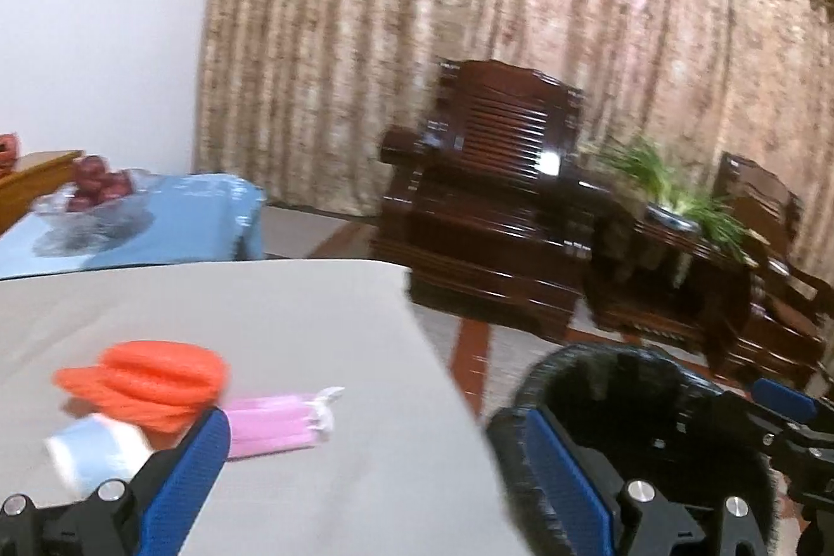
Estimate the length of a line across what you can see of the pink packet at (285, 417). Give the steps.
Real span ≈ 4.3 cm
Endpoints: (282, 395), (290, 451)
Span in pixels = √((290 − 282)² + (451 − 395)²) = 57 px
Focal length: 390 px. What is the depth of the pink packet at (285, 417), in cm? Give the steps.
Distance from the camera = focal length × real span ÷ span in pixels = 390 × 4.3 ÷ 57 = 29.4 cm
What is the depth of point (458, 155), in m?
1.714
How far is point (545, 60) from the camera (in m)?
1.551
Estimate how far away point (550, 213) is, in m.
1.532
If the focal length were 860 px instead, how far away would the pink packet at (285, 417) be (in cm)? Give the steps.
Distance from the camera = focal length × real span ÷ span in pixels = 860 × 4.3 ÷ 57 = 64.9 cm
